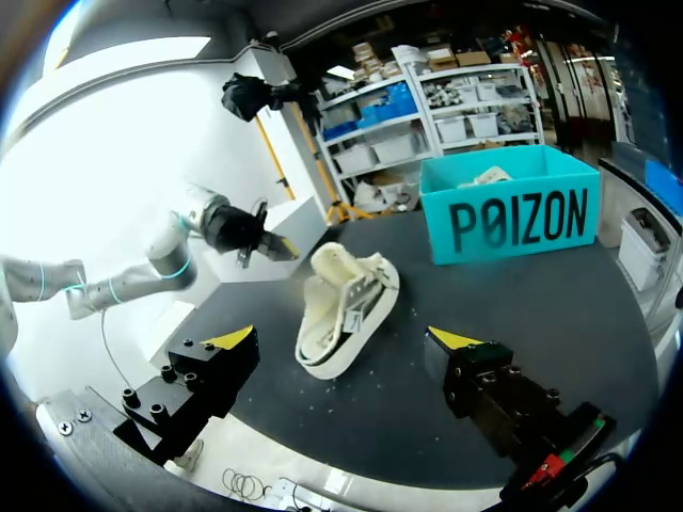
[request] Range to the surface at 417,414?
[reply] 21 centimeters
[request] Which lies at the greater depth: the surface at 340,348 or the surface at 205,129?
[reply] the surface at 205,129
[request] Length of the straight line joining the surface at 427,314 and the shoe at 347,298?
[reply] 14 centimeters
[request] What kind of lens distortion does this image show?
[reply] Strong fisheye distortion
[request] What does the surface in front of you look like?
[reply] It is a flat, dark grey tabletop.
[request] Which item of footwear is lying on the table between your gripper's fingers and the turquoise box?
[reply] Sandal
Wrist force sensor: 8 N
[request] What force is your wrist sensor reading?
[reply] Your wrist force sensor is reading 8 N.
[request] distance from camera to the shoe at 347,298?
[reply] 33 centimeters
